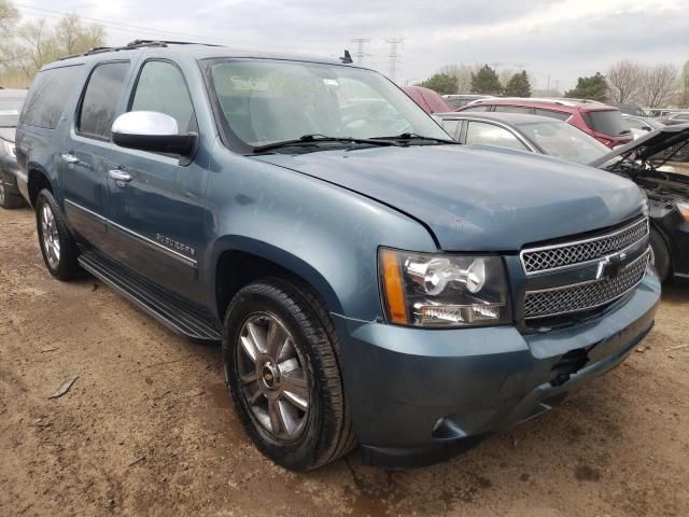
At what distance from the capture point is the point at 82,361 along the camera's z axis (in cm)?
348

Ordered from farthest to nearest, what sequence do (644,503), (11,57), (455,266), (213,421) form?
(11,57), (213,421), (644,503), (455,266)

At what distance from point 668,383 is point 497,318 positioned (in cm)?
194

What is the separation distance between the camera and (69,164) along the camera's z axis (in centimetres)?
406

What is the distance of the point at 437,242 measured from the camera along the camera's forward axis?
74.5 inches

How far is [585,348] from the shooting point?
2.07 m

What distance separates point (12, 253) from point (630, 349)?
5.89 m

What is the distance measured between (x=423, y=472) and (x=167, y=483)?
1.10 meters

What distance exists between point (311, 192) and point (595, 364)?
4.21ft

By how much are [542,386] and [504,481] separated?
2.16 feet

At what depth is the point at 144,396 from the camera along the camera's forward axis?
308cm

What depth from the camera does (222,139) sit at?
2682 millimetres

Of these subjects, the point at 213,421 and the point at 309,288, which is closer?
the point at 309,288

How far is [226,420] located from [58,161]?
2625 millimetres

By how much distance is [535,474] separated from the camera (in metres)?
2.45

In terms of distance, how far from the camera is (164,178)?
2.91 m

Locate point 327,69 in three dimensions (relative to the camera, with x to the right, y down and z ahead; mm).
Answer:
(-104, -1177, 3504)

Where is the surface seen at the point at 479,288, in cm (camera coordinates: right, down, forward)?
(46, 10, 192)

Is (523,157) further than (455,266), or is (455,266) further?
(523,157)

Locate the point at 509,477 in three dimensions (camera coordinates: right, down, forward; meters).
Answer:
(0.72, 0.95, 2.44)

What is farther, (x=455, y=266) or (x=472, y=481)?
(x=472, y=481)

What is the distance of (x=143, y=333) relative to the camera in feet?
12.8

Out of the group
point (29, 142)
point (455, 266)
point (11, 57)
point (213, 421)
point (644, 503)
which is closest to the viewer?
point (455, 266)
